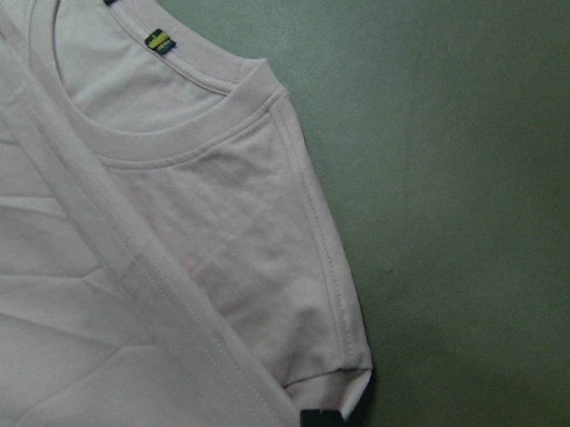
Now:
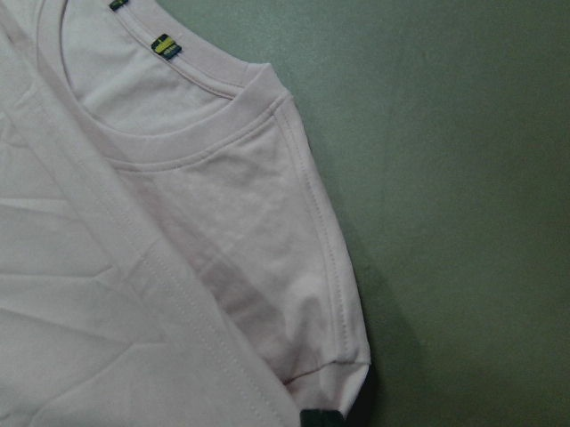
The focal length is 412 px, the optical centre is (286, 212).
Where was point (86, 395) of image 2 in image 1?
[74, 400]
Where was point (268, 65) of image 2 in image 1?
[264, 60]
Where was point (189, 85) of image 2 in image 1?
[183, 81]
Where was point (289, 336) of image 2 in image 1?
[286, 341]
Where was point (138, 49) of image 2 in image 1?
[132, 44]
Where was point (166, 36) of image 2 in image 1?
[160, 32]
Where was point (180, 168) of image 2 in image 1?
[172, 166]
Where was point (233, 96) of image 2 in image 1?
[228, 92]
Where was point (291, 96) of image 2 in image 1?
[287, 92]
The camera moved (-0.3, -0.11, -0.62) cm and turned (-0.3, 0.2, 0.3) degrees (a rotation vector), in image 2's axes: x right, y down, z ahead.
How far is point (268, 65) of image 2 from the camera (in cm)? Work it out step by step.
Match in image 1: (264, 60)
Lens distortion: small
Corrected for the turn = (264, 60) rotated by (0.3, -0.2, -0.3) degrees = (262, 58)
Shift in y = 58 − 65 = -7 px, too small to triangulate
Depth ≈ 22.0 cm
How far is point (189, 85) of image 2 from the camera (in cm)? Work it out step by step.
Match in image 1: (183, 81)
Lens distortion: small
Corrected for the turn = (183, 81) rotated by (0.3, -0.2, -0.3) degrees = (181, 79)
Shift in x = 181 − 189 = -8 px, too small to triangulate
Depth ≈ 22.7 cm
